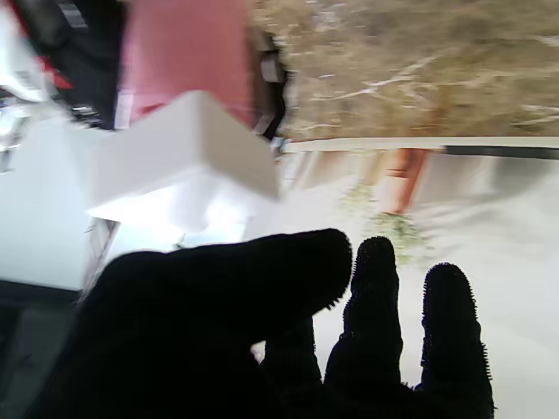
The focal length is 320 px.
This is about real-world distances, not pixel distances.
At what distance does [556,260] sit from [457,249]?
0.142 m

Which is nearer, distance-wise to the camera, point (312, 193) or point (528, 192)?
point (528, 192)

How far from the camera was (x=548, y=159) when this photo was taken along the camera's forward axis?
0.522 m

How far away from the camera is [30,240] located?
3.289 meters

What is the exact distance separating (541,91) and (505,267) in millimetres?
279

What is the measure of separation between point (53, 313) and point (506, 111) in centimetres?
434.9

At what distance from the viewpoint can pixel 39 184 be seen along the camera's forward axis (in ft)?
10.011

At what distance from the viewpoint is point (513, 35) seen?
30.3 centimetres

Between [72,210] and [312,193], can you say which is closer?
[312,193]

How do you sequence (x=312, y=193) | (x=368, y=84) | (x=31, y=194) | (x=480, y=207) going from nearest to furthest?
1. (x=368, y=84)
2. (x=480, y=207)
3. (x=312, y=193)
4. (x=31, y=194)

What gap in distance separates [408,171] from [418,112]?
226 mm

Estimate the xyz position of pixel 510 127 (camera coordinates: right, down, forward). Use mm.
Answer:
(331, -118, 466)

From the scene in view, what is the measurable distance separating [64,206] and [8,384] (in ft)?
5.830

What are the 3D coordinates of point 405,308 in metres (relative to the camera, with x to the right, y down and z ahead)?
(0.246, 0.194, 0.627)

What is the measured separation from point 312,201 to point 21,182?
3327 mm

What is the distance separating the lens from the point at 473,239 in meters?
0.572

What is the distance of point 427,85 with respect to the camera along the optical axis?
0.439 m

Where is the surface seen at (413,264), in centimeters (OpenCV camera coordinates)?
(26.9, 11.1, 64.6)

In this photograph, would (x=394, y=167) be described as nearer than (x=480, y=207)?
No

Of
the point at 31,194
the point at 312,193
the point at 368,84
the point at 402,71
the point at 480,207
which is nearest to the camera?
the point at 402,71

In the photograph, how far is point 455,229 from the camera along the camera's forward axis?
602mm

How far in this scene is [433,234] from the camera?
2.076 ft

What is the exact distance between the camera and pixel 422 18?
0.324 metres
